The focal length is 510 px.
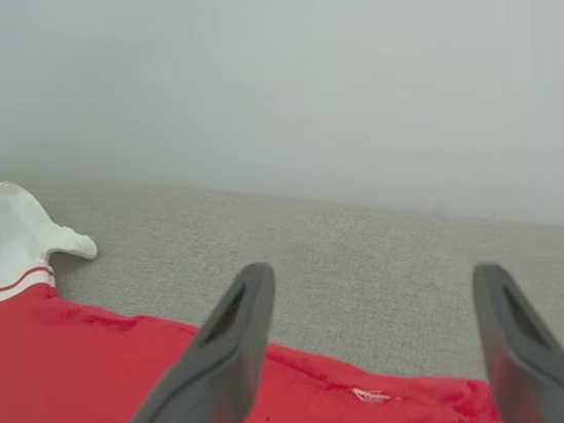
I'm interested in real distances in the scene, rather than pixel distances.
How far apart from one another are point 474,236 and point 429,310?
0.103m

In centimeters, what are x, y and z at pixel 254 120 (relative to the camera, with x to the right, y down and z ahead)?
(-3.0, -10.5, 60.2)

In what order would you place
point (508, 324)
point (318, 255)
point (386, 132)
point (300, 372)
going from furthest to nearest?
point (386, 132), point (318, 255), point (300, 372), point (508, 324)

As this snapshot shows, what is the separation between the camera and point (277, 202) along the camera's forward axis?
1.491 ft

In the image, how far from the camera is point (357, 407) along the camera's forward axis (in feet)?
0.789

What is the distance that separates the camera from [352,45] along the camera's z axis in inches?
20.54

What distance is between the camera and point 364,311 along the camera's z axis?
0.996 feet

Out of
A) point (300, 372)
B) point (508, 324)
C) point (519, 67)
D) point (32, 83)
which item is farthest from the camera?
point (32, 83)

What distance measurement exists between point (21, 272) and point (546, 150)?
1.582ft

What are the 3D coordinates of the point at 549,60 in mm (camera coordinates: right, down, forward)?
(255, -147, 459)

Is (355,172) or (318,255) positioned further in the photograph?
(355,172)

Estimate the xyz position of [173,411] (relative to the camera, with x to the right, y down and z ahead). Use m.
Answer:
(-0.016, 0.029, 0.074)

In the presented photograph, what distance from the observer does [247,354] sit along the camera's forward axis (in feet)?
0.288

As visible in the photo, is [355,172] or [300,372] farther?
[355,172]

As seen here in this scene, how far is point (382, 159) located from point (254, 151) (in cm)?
15.5

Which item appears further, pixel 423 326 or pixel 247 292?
pixel 423 326

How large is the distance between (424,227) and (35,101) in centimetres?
54.1

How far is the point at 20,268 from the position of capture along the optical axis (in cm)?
37.0

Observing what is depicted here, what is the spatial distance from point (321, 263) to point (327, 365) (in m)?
0.104

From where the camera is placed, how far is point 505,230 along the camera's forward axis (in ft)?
1.245

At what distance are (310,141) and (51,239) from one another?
11.86 inches

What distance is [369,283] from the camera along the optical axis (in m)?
0.328

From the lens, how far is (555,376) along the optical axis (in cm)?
7.1
